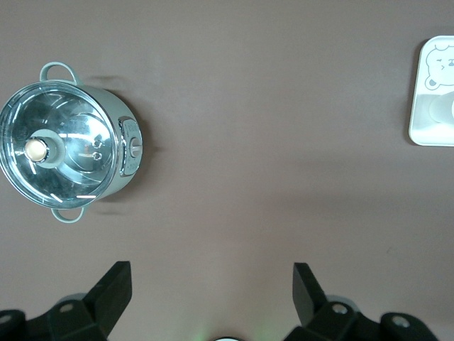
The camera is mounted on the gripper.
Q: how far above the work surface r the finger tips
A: 0.477m
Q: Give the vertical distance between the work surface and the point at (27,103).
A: 0.120m
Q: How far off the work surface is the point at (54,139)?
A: 0.168m
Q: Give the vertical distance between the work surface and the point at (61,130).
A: 0.066m
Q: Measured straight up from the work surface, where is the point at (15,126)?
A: 0.127m
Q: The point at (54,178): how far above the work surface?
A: 0.116m
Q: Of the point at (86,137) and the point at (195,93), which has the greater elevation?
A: the point at (86,137)
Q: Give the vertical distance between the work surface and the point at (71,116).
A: 0.057m
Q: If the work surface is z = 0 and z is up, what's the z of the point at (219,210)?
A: 0.000m
